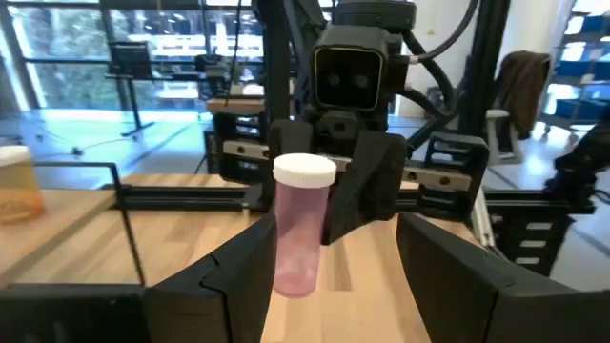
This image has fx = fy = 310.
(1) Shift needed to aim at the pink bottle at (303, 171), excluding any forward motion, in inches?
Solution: 0.5in left, 0.6in up
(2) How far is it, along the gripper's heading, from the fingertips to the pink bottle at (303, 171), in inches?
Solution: approximately 0.8in
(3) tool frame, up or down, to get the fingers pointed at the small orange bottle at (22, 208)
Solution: down
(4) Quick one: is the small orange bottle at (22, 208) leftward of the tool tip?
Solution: yes
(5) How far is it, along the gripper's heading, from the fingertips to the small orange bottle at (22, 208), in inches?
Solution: approximately 6.7in
